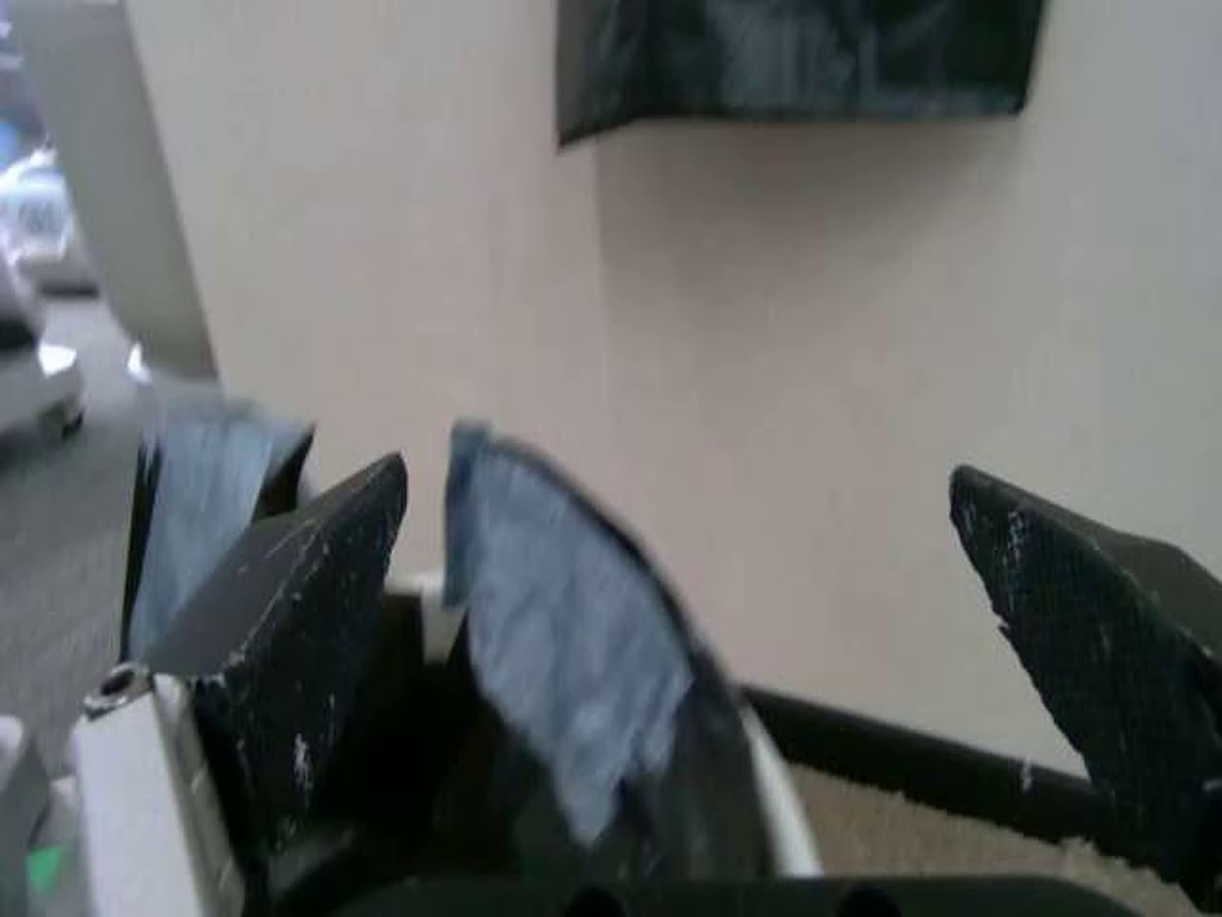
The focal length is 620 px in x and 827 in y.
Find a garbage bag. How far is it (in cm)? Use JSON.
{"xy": [634, 58], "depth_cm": 31.0}
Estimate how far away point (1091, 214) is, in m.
0.356
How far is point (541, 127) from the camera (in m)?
0.452
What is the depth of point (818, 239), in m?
0.414
